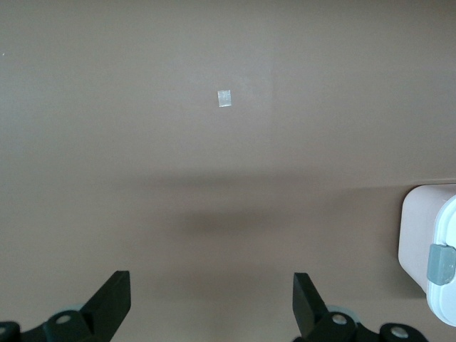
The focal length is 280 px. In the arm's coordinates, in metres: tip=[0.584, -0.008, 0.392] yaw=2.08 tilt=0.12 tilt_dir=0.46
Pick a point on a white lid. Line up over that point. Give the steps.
White lid: pixel (442, 260)
Going straight down, the gripper lands at: (226, 165)
Offset right in the picture ~ 0.344 m
Offset up in the picture ~ -0.135 m
Picture right, in the arm's axes = (cos(yaw), sin(yaw)) = (cos(2.08), sin(2.08)) = (-0.487, 0.873)
Picture up, in the arm's axes = (-sin(yaw), cos(yaw)) = (-0.873, -0.487)
Move = offset right * picture right + offset up * picture up = 0.344 * (-0.487, 0.873) + (-0.135) * (-0.873, -0.487) = (-0.050, 0.366) m
Goal = tip + move = (0.584, -0.008) + (-0.050, 0.366) = (0.534, 0.358) m
Distance to move = sqrt((-0.050)**2 + 0.366**2) = 0.369 m
Already lined up (within 0.02 m)? 0.369 >= 0.02, so no
